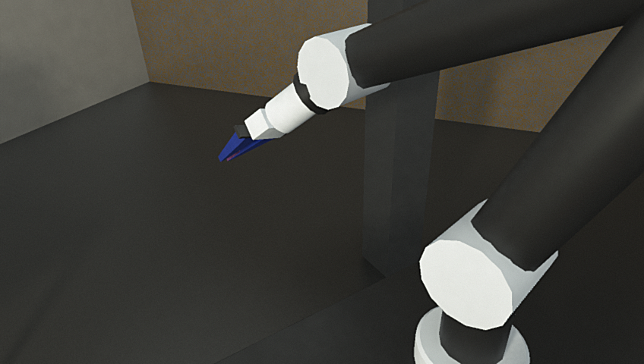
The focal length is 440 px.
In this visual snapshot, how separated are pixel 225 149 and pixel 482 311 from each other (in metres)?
0.464

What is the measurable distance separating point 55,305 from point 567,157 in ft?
5.271

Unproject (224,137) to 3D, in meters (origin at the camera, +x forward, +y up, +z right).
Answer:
(2.553, 0.257, -0.565)

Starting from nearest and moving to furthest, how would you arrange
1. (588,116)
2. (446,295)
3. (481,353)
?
1. (588,116)
2. (446,295)
3. (481,353)

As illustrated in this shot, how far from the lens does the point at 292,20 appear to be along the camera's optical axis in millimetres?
2772

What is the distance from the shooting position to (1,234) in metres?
1.800

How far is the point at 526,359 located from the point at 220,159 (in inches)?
20.37

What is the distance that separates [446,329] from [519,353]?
8.5cm

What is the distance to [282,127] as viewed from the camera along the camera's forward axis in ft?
2.104

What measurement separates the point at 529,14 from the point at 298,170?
189.7 centimetres

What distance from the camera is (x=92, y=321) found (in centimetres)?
138.9

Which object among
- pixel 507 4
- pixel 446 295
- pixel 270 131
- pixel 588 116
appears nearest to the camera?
pixel 588 116

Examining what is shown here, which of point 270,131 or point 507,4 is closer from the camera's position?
point 507,4

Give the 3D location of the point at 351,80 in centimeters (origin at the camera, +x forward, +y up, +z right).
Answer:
(53.1, 12.3, 3.6)

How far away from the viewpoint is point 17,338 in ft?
4.389

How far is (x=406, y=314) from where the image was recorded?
0.568 meters

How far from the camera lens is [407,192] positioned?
1.380 meters

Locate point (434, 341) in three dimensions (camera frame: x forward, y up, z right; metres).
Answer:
(0.488, -0.177, 0.125)

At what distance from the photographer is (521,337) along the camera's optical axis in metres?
0.489

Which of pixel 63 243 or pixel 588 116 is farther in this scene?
pixel 63 243

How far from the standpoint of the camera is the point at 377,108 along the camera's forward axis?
1274 mm

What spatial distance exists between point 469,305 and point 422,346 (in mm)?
108
